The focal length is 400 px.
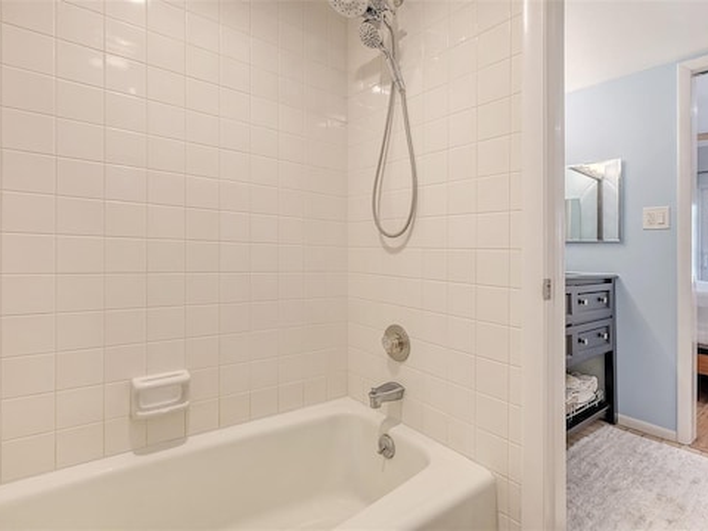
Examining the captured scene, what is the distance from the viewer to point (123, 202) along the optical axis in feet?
4.06

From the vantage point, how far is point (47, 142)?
1128 mm

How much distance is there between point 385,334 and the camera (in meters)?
1.52

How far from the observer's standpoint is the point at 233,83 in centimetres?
143

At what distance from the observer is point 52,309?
44.8 inches

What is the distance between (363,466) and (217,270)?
0.90 meters

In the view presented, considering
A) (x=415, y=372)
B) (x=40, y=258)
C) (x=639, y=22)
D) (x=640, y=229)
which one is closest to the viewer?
(x=40, y=258)

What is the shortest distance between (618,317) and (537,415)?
6.15 feet

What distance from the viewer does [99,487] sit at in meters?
1.16

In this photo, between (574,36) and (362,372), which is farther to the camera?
(574,36)

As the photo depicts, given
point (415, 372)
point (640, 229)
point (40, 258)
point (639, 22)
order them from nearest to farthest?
point (40, 258) → point (415, 372) → point (639, 22) → point (640, 229)

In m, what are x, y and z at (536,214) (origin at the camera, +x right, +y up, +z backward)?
(0.48, 0.13, -1.06)

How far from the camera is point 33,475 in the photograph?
113 cm

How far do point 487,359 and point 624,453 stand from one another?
1571 millimetres

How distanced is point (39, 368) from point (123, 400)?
24 centimetres

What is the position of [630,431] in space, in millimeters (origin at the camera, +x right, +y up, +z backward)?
(1665, -998, -2399)

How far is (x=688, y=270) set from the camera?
221cm

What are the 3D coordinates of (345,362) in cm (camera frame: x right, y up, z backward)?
(-3, -42, -175)

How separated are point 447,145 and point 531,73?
1.03 feet

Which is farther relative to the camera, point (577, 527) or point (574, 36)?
point (574, 36)

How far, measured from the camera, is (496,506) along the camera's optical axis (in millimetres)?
1158

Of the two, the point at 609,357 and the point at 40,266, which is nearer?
the point at 40,266

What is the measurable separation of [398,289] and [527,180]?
0.61 m
